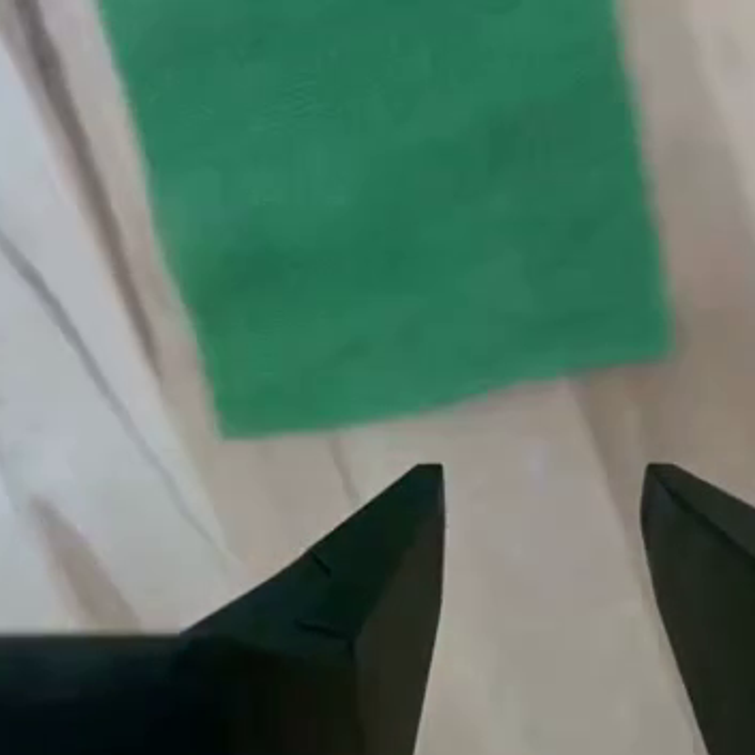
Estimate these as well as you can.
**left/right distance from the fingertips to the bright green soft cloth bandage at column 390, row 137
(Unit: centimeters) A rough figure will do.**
3 cm left

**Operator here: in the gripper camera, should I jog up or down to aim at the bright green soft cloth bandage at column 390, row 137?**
Up

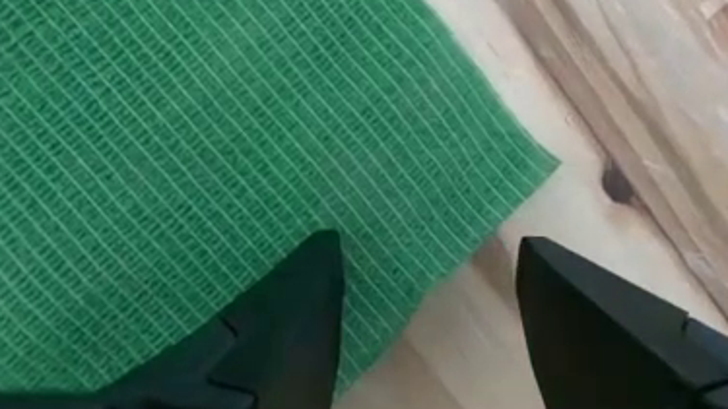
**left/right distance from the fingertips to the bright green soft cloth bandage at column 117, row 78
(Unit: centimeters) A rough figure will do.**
5 cm left

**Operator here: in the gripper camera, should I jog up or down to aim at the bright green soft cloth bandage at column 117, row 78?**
Up

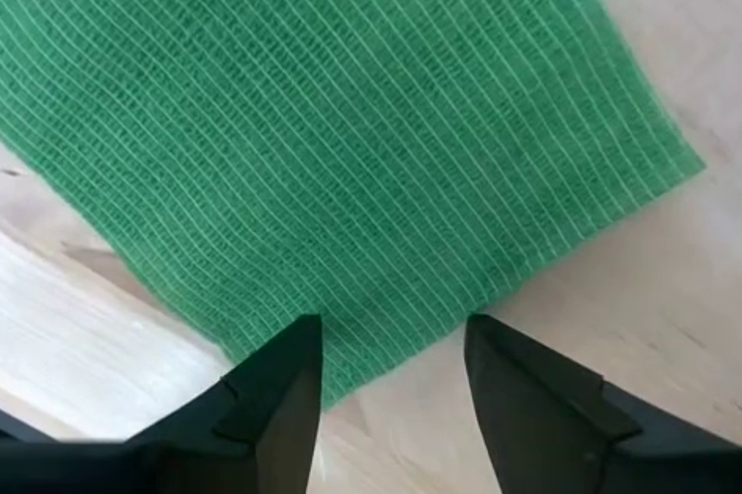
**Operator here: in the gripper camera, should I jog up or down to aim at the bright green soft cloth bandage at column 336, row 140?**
Up

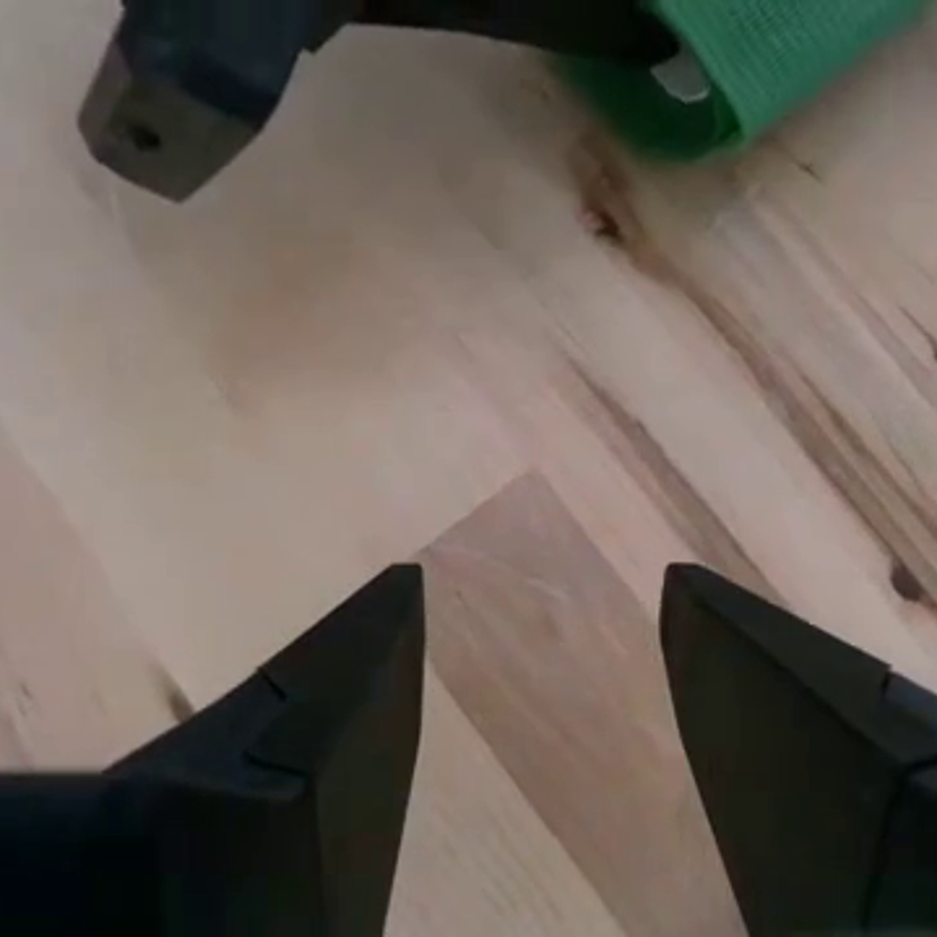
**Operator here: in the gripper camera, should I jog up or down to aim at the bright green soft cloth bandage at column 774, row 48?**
Up

